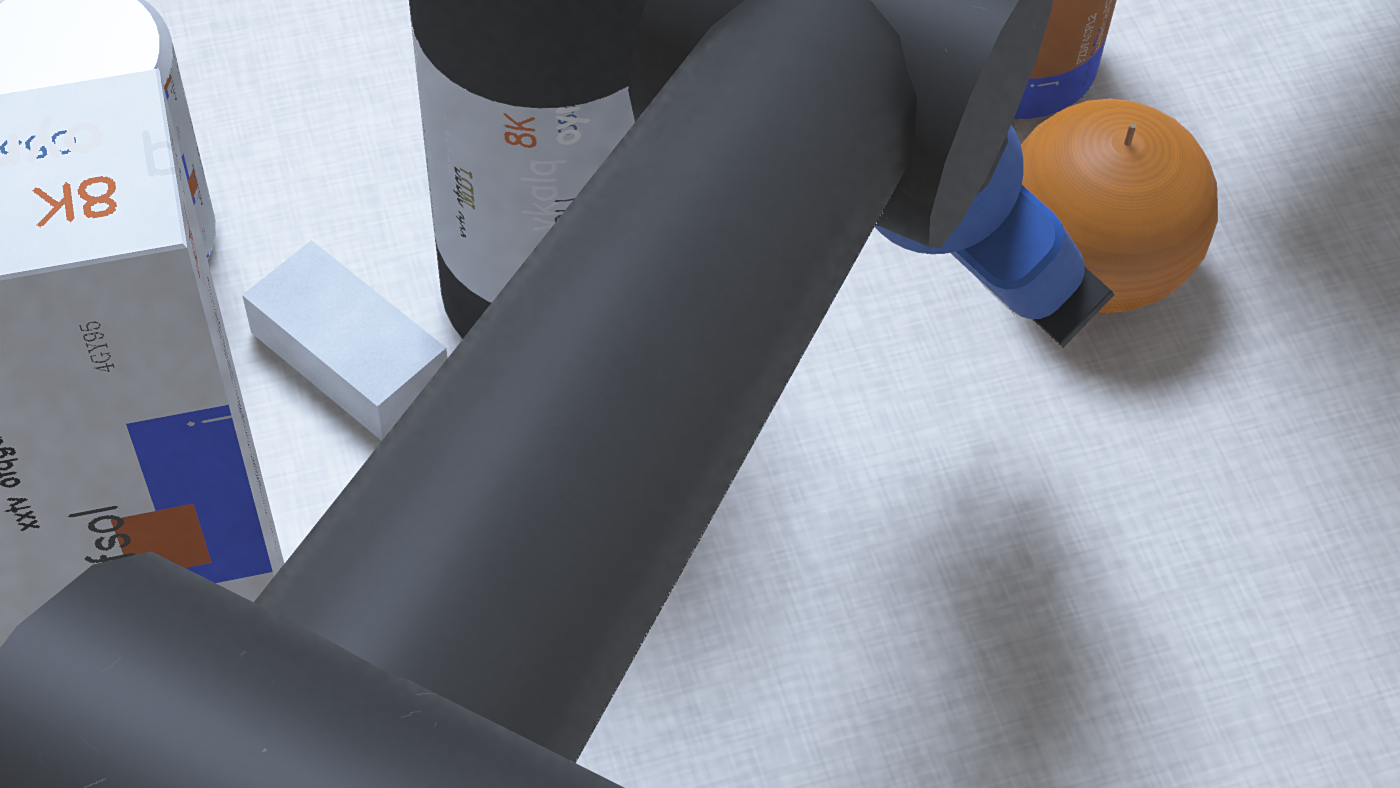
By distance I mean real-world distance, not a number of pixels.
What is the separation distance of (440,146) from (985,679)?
26.2 centimetres

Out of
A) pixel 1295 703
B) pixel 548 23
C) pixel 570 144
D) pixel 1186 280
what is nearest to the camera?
pixel 548 23

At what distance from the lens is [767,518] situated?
0.821m

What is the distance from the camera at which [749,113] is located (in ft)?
1.594

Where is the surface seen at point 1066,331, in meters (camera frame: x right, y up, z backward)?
(0.115, 0.020, -0.713)

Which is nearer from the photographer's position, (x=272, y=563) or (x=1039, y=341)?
(x=272, y=563)

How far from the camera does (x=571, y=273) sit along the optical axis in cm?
43.1

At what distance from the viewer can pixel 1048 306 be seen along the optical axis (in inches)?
27.76

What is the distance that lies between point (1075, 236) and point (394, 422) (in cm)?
25.7

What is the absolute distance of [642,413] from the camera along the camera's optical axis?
0.403 m

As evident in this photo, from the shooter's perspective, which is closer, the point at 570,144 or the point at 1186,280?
the point at 570,144

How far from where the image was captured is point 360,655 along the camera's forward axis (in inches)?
13.32

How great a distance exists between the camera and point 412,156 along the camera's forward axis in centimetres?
90.6

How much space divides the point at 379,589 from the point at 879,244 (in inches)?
22.02

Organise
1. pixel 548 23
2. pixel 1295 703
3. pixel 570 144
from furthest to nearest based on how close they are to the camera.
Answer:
pixel 1295 703 > pixel 570 144 > pixel 548 23

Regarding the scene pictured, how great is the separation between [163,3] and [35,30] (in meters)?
0.159

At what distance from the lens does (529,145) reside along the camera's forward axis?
737 mm

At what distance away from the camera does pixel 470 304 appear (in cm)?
83.1

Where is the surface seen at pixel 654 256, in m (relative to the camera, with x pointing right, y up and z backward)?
(-0.009, 0.026, -0.436)

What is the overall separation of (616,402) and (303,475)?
0.443 m

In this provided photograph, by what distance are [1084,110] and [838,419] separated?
14.6cm

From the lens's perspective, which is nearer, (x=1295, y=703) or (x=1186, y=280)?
(x=1295, y=703)

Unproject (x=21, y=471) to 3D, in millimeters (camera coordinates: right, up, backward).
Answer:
(-166, -19, -556)
